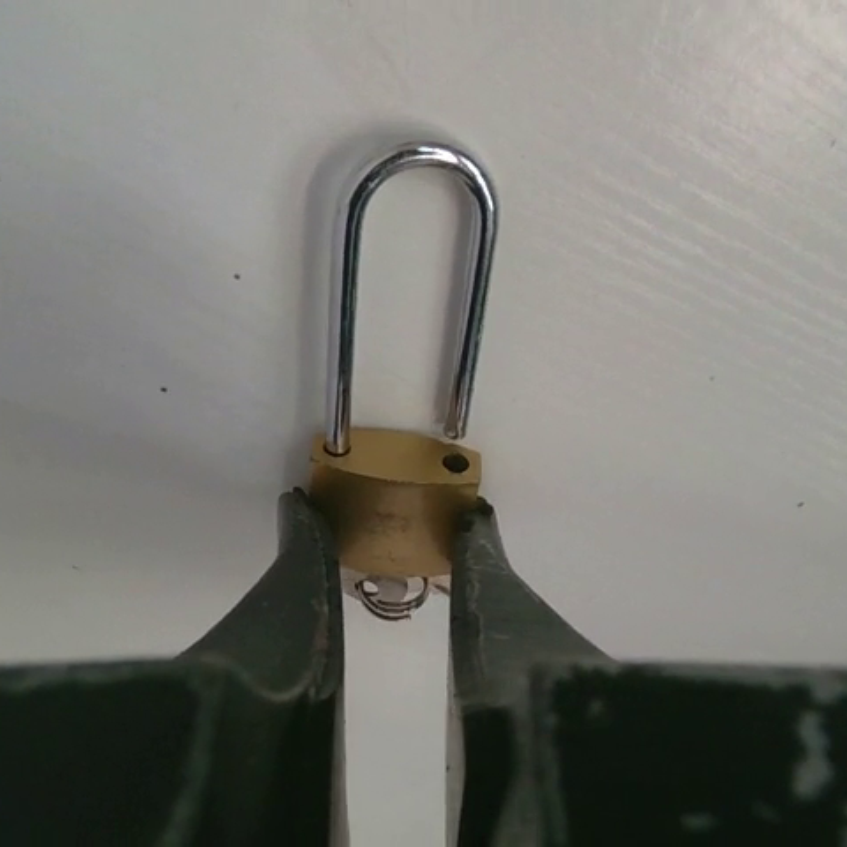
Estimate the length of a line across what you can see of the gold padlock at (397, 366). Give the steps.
Real span ~ 2.4 cm
Endpoints: (333, 359), (471, 375)
Span in the image = sqrt((471 - 333)**2 + (375 - 359)**2) = 139 px
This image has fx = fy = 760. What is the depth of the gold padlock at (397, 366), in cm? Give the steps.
Distance = focal length * real span / span in the image = 760 * 2.4 / 139 = 13.1 cm
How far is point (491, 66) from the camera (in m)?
0.100
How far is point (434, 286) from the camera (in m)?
0.121
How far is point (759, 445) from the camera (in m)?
0.143
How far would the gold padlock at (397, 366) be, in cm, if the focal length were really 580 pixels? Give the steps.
Distance = focal length * real span / span in the image = 580 * 2.4 / 139 = 10.0 cm
